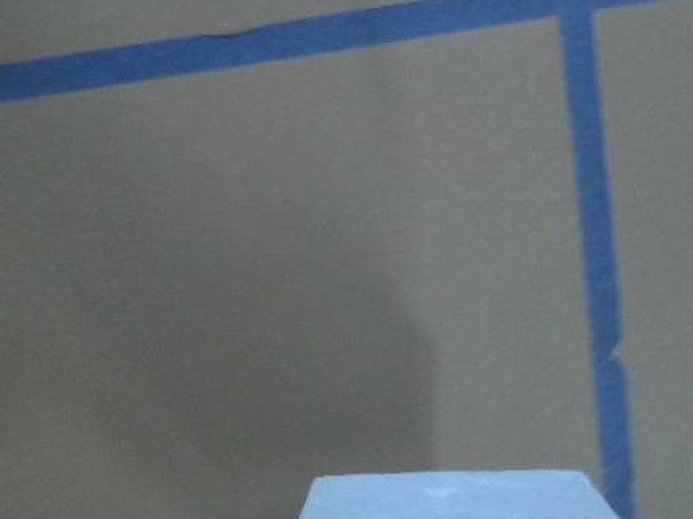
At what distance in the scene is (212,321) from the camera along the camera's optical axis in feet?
0.708

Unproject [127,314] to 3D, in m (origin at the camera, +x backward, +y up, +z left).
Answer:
(-0.216, -0.016, 0.063)

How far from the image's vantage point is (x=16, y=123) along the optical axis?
21.1 centimetres

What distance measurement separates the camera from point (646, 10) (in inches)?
8.08

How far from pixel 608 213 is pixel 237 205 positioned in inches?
4.25

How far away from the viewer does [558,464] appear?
218 mm

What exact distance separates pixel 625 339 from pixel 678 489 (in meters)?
0.050

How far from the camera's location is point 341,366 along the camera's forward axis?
217 mm

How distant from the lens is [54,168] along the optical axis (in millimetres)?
212

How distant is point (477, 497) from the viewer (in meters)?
0.149

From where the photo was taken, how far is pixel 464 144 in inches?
8.26

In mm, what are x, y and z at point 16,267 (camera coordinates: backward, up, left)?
(-215, -2, 93)

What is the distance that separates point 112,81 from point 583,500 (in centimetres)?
16.3

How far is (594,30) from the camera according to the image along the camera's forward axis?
0.677 feet

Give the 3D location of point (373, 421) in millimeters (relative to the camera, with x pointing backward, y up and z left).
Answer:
(-218, -49, -8)

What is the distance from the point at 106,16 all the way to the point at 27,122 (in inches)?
1.44

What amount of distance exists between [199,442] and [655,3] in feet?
0.603

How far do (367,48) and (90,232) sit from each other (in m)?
0.094
